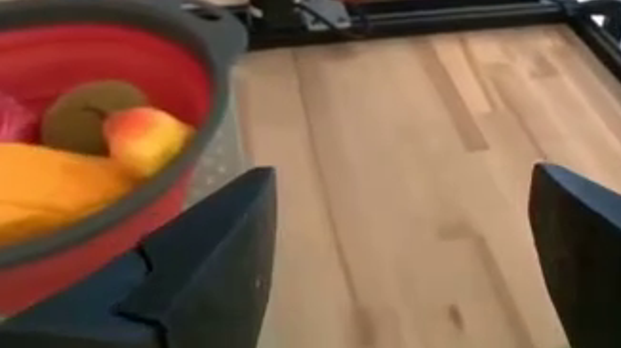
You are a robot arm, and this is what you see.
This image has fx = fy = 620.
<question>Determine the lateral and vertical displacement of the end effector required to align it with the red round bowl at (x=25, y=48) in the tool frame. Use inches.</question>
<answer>You'd move 8.2 inches to the left and 1.9 inches down.</answer>
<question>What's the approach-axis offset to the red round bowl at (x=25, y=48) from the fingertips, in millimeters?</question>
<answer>Looks like 255 millimeters.</answer>
